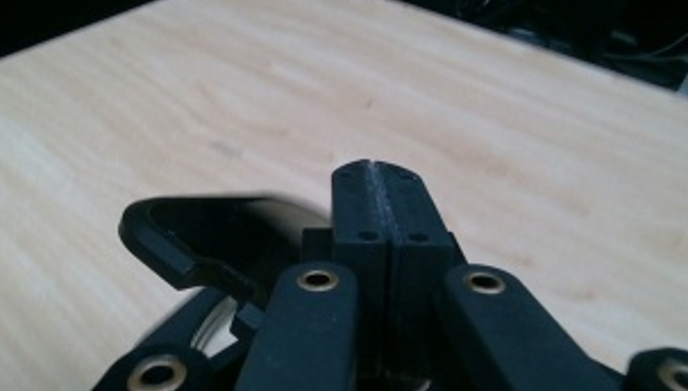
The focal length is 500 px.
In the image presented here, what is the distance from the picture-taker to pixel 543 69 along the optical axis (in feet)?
1.37

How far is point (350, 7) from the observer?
49.0 cm

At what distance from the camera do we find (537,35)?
179.2 cm

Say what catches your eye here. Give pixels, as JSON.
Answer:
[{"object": "collar", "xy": [191, 239]}]

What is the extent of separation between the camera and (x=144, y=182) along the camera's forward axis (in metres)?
0.30

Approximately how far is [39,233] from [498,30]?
1825 mm

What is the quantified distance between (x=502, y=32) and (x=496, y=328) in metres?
1.95

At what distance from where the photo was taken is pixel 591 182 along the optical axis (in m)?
0.32

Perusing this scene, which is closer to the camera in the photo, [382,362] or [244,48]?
[382,362]

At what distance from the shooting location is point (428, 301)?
0.08m

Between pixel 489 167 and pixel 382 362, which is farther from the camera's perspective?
pixel 489 167

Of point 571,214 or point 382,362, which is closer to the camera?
point 382,362

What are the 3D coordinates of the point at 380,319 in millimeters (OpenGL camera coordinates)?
(6, -21, -83)

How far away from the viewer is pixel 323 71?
403 millimetres

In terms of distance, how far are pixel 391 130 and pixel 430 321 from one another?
0.28 metres

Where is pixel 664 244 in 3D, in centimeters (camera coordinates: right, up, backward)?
(18.1, -2.8, -28.4)

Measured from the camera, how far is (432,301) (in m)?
0.08

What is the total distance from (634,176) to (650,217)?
0.04 m
